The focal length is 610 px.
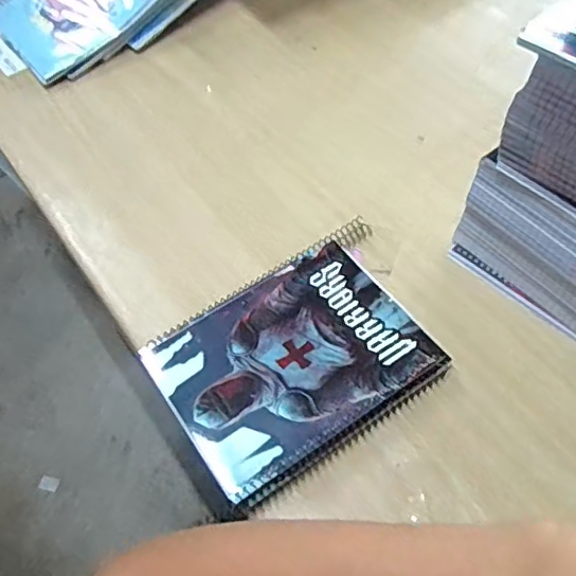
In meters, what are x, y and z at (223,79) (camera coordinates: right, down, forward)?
(-0.081, -0.262, 0.763)

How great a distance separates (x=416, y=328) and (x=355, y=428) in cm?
9.9

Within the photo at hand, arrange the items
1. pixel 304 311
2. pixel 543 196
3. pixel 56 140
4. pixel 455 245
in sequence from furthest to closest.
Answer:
pixel 56 140 → pixel 455 245 → pixel 304 311 → pixel 543 196

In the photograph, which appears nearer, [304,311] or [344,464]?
[344,464]

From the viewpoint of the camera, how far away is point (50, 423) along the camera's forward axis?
1.589 metres

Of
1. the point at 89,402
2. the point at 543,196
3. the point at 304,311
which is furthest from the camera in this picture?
the point at 89,402

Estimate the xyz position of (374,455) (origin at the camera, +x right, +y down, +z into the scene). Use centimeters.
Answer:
(6.6, 12.8, 46.2)

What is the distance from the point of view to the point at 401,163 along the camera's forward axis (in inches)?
25.37

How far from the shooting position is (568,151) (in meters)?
0.429

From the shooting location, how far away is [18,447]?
61.91 inches

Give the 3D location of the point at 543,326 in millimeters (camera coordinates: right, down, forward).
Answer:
(221, 33, 525)

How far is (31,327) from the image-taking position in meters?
1.775

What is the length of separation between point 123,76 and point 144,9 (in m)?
0.099

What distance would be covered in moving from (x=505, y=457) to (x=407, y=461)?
0.240 ft

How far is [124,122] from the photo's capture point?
72.7 centimetres

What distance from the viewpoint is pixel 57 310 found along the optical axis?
5.875 ft

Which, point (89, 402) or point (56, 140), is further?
point (89, 402)

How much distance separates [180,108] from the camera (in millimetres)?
738

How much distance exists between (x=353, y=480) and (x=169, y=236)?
0.998 feet

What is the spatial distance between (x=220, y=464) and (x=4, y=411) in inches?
55.80

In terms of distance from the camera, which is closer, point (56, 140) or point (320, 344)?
point (320, 344)

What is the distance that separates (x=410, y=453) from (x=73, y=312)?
149.6 cm

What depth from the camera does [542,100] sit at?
1.379 ft
